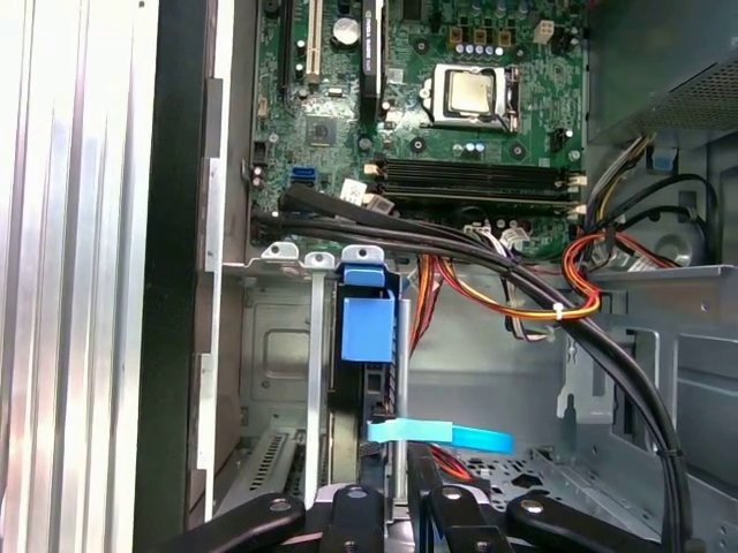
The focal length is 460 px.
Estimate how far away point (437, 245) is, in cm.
26.7
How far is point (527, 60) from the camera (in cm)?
34.3
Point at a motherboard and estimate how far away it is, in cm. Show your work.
Location: (434, 108)
Edge pixels: (254, 122), (582, 127)
Size in the image = √((582 − 254)² + (127 − 122)²) = 328 px
True size ≈ 24.6 cm
Depth = focal length × true size ÷ size in the image = 460 × 24.6 ÷ 328 = 34.5 cm
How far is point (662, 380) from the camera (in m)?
0.247
